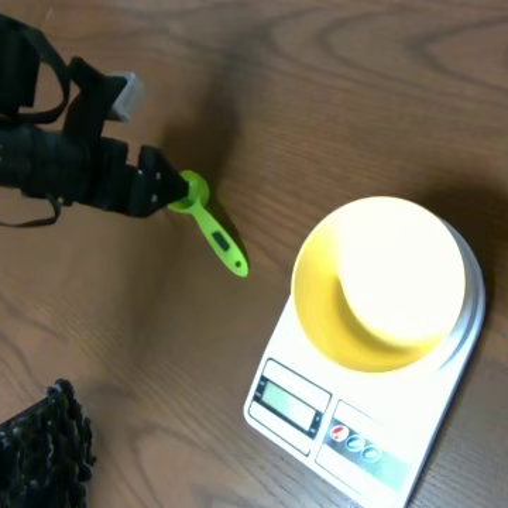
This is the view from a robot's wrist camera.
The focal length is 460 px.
How do I reposition the tool tip sideways and up or down so it's aimed at the scale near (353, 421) in mm? Reply in plain English.

Move 39 millimeters to the right and 190 millimeters down.

distance gripper fingertips→the bright green plastic scoop in mm? Reply in plain English.

414 millimeters away.

Relative to my fingertips, how far to the side is the yellow bowl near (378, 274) in mm? Reply in plain English.

Probably 57 millimeters to the right.

